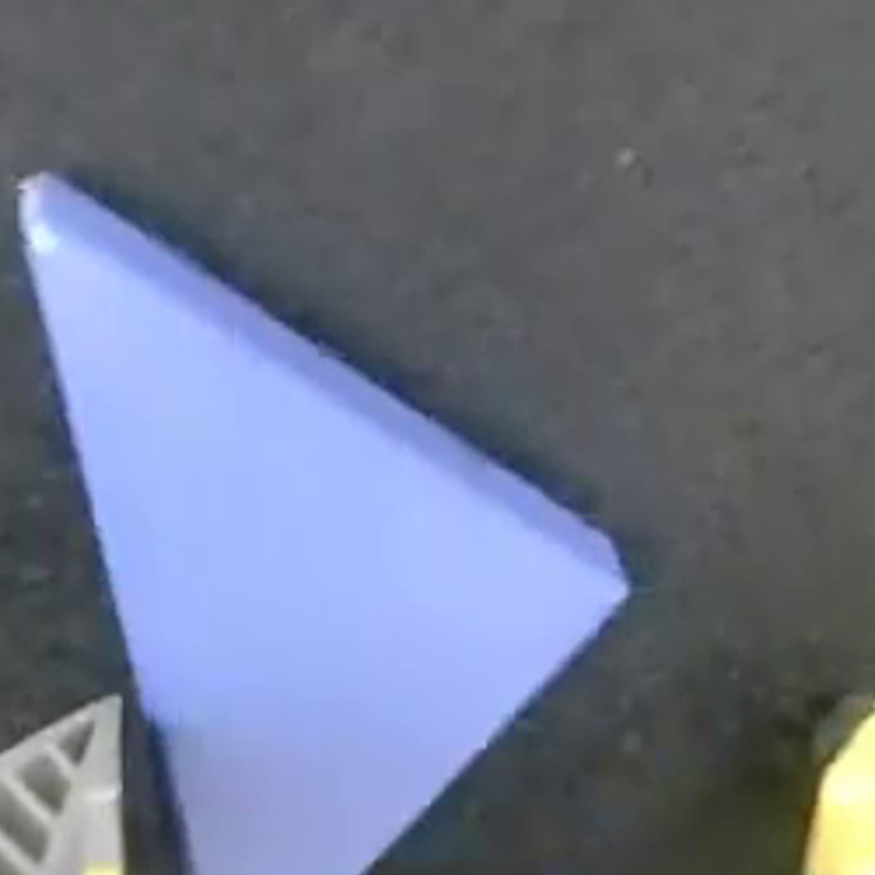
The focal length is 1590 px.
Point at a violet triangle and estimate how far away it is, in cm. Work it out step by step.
Pixel: (302, 561)
Edges: (112, 596), (535, 487)
Size in pixels = sqrt((535 - 112)**2 + (596 - 487)**2) = 437 px
Actual size ~ 3.0 cm
Distance from the camera = focal length * actual size / size in pixels = 1590 * 3.0 / 437 = 10.9 cm
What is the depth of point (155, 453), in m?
0.104
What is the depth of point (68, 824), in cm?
10.8
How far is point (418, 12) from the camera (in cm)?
9.3
